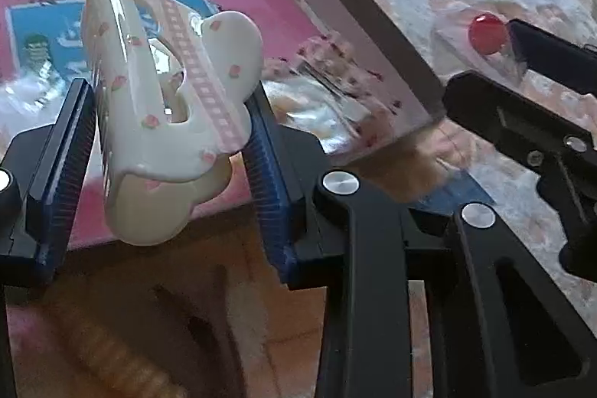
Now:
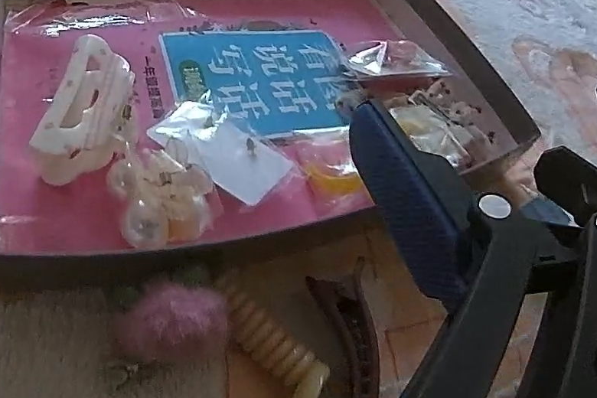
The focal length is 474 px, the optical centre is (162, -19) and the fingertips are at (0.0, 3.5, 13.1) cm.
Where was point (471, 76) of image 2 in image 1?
[372, 36]
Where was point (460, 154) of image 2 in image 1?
[348, 134]
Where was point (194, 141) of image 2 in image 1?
[18, 118]
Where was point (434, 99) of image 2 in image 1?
[321, 67]
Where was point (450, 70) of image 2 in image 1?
[347, 30]
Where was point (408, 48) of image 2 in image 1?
[299, 7]
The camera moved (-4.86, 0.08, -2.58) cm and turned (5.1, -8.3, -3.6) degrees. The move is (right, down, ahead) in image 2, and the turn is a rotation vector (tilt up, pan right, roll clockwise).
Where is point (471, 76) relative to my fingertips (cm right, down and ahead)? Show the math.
In image 1: (372, 36)
Lens distortion: too large to triangulate
Estimated depth ~ 26.6 cm
Right of the camera ~ 20.9 cm
Down from the camera ~ 6.4 cm
From the fingertips = (right, down, depth) - fingertips = (20.9, 6.4, 26.6) - (0.0, 3.5, 13.1) = (20.9, 2.9, 13.5) cm
Between the fingers? no
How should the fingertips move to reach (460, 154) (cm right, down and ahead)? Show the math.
In image 1: (348, 134)
Lens distortion: too large to triangulate
Estimated depth ~ 19.6 cm
Right of the camera ~ 15.3 cm
Down from the camera ~ 9.0 cm
From the fingertips = (right, down, depth) - fingertips = (15.3, 9.0, 19.6) - (0.0, 3.5, 13.1) = (15.3, 5.5, 6.5) cm
Between the fingers? no
